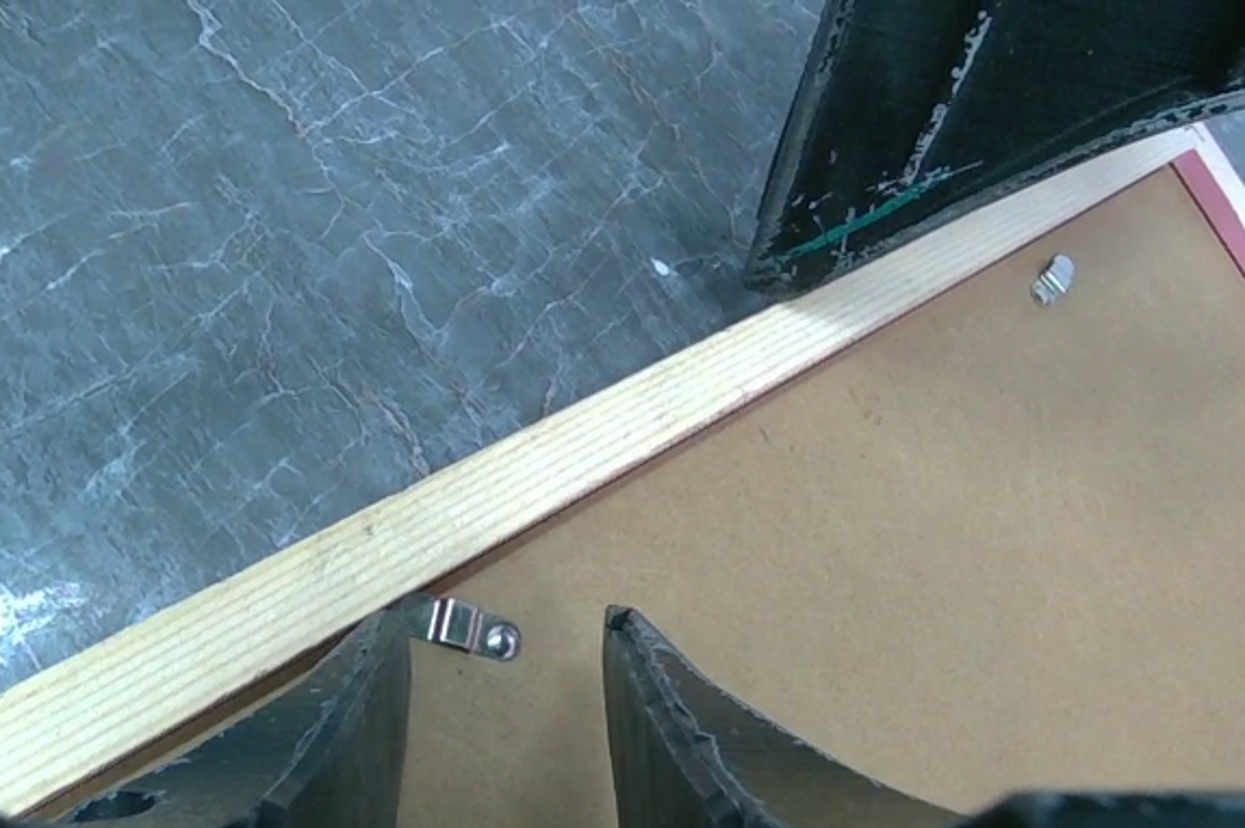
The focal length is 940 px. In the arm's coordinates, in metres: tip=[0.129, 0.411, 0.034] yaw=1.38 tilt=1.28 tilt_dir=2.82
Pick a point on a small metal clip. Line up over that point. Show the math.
Small metal clip: pixel (452, 623)
Going straight down, the gripper lands at: (475, 644)
Offset right in the picture ≈ -0.005 m
Offset up in the picture ≈ 0.003 m
Picture right, in the arm's axes = (cos(yaw), sin(yaw)) = (cos(1.38), sin(1.38)) = (0.190, 0.982)
Picture up, in the arm's axes = (-sin(yaw), cos(yaw)) = (-0.982, 0.190)
Move = offset right × picture right + offset up × picture up = -0.005 × (0.190, 0.982) + 0.003 × (-0.982, 0.190) = (-0.004, -0.004) m
Target = tip + move = (0.129, 0.411) + (-0.004, -0.004) = (0.125, 0.407) m
Length of the move = √((-0.004)² + (-0.004)²) = 0.006 m
Already lined up (within 0.02 m)? 0.006 < 0.02, so yes
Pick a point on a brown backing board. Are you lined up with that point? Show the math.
Brown backing board: pixel (1033, 553)
Going straight down, the gripper lands at: (475, 644)
Offset right in the picture ≈ 0.144 m
Offset up in the picture ≈ 0.037 m
Picture right, in the arm's axes = (cos(yaw), sin(yaw)) = (cos(1.38), sin(1.38)) = (0.190, 0.982)
Picture up, in the arm's axes = (-sin(yaw), cos(yaw)) = (-0.982, 0.190)
Move = offset right × picture right + offset up × picture up = 0.144 × (0.190, 0.982) + 0.037 × (-0.982, 0.190) = (-0.009, 0.148) m
Target = tip + move = (0.129, 0.411) + (-0.009, 0.148) = (0.120, 0.559) m
Length of the move = √((-0.009)² + 0.148²) = 0.148 m
Lined up (within 0.02 m)? 0.148 ≥ 0.02, so no
